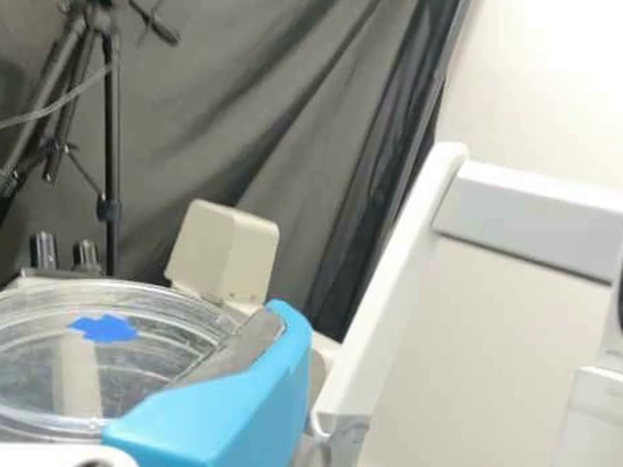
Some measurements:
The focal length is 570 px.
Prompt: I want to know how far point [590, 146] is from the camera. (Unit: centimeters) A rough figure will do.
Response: 105 centimeters.

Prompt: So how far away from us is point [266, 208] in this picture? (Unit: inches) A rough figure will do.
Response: 47 inches.

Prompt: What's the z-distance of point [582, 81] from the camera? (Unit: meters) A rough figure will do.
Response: 1.07 meters, roughly.

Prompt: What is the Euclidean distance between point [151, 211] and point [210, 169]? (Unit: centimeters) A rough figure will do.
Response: Best guess: 14 centimeters.

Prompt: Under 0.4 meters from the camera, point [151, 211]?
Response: no

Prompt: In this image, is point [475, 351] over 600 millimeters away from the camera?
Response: yes

